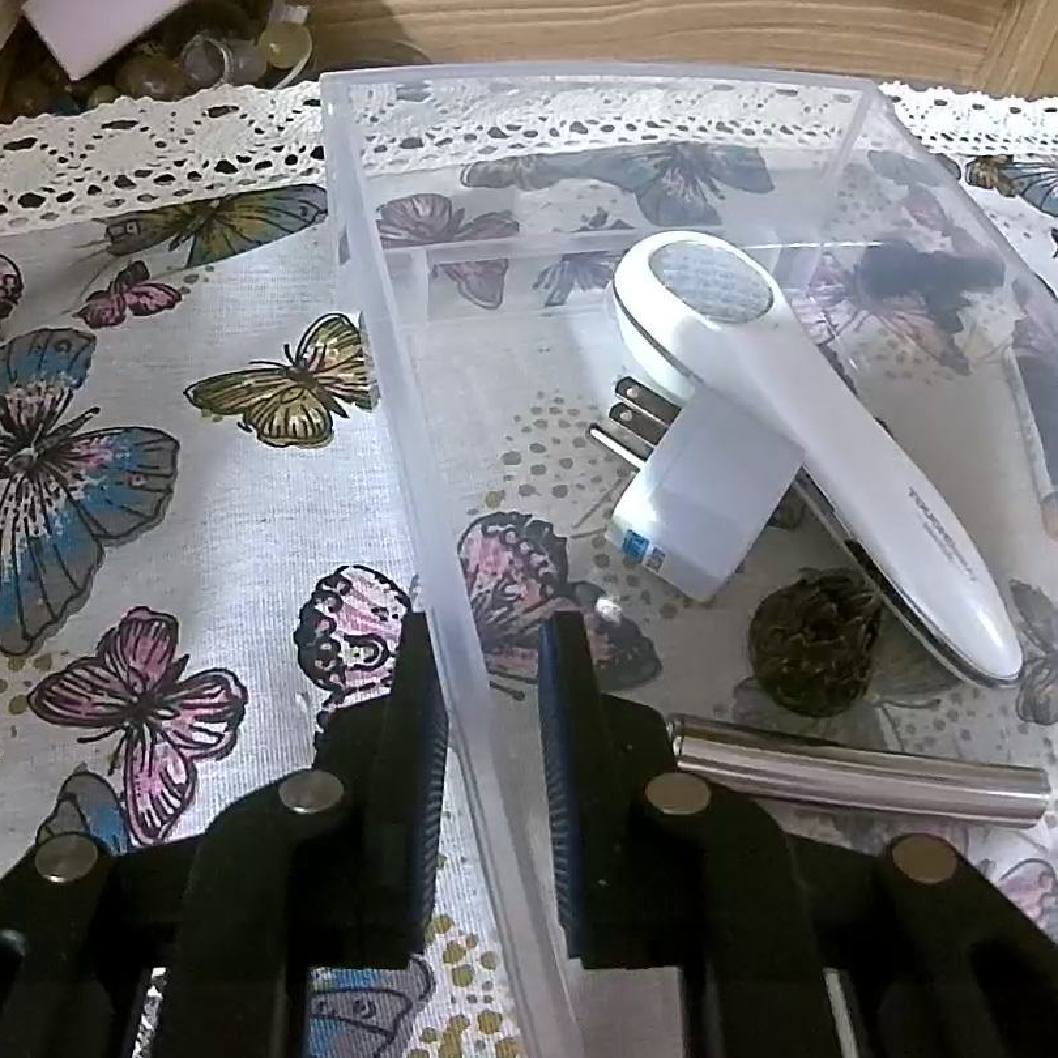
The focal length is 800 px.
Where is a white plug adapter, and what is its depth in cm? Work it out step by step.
Location: (694, 508)
Edge pixels: (653, 571), (755, 421)
Span in the image = sqrt((755 - 653)^2 + (571 - 421)^2) = 181 px
Actual span: about 3.9 cm
Depth = focal length * actual span / span in the image = 800 * 3.9 / 181 = 17.2 cm
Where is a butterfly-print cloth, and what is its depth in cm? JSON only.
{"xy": [41, 443], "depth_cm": 18.7}
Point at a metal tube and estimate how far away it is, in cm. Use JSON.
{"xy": [864, 776], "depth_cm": 14.7}
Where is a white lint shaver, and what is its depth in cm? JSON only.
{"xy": [824, 430], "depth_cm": 18.3}
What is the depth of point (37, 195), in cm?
20.7
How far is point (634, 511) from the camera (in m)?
0.165
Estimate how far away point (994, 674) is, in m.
0.163
